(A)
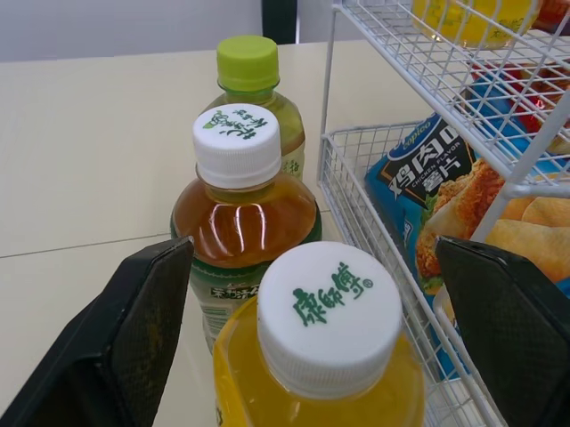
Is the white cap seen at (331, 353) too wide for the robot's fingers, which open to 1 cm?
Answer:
yep
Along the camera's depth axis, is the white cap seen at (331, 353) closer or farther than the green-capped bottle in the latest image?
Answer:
closer
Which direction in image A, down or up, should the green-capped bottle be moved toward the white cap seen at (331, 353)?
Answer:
down
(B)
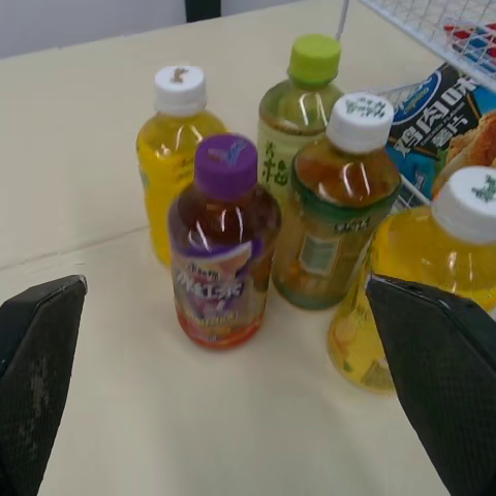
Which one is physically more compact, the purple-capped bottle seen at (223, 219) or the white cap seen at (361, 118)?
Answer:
the white cap
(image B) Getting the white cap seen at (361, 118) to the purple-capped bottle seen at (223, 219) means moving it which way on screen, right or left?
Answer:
left
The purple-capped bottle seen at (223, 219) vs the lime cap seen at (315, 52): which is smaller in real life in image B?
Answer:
the lime cap
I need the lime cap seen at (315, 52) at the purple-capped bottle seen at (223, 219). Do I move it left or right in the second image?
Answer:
left
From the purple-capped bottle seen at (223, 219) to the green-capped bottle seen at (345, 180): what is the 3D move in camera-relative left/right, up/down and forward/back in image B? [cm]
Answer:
6.6 cm to the right, 2.2 cm up and 1.6 cm forward
